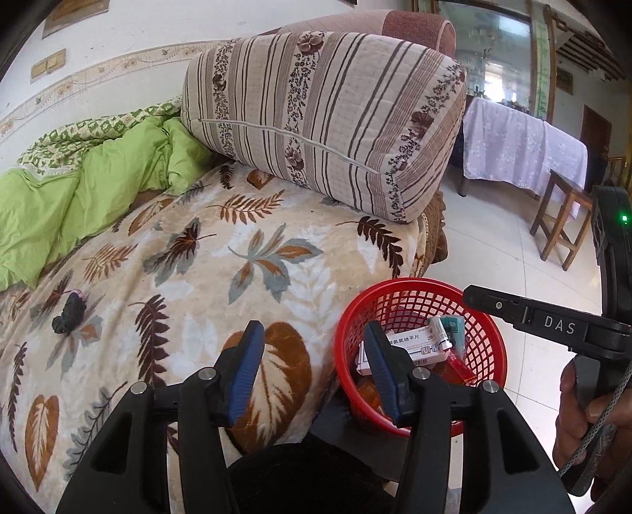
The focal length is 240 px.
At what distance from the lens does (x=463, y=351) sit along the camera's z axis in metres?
0.266

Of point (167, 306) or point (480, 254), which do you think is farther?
point (480, 254)

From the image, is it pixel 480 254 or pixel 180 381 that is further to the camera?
pixel 480 254

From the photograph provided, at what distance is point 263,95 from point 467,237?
1.201m

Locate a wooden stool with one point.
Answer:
(561,222)

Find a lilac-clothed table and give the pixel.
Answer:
[521, 150]

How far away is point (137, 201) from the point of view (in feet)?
1.864

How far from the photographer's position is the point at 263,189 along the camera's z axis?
57.6cm

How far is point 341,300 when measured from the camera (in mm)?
303

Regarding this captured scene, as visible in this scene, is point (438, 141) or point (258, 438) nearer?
point (258, 438)

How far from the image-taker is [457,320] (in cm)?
27.4

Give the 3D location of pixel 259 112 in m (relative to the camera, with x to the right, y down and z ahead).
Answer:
(-0.125, -0.337, 0.460)

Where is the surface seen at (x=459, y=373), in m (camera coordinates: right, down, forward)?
(0.175, 0.134, 0.234)

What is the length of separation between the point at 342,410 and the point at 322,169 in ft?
1.404

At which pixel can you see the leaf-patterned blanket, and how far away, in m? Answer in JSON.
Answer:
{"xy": [237, 245], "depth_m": 0.393}

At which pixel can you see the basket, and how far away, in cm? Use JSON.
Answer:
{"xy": [348, 316], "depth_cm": 26.4}

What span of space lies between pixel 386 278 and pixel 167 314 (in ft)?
1.027

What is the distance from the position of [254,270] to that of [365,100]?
12.40 inches

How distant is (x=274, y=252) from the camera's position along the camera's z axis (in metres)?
0.371

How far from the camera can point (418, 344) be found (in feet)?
0.909

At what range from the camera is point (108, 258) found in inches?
14.88

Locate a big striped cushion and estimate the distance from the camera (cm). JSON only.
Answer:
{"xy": [324, 119], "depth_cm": 37.6}

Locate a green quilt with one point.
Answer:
(79, 190)
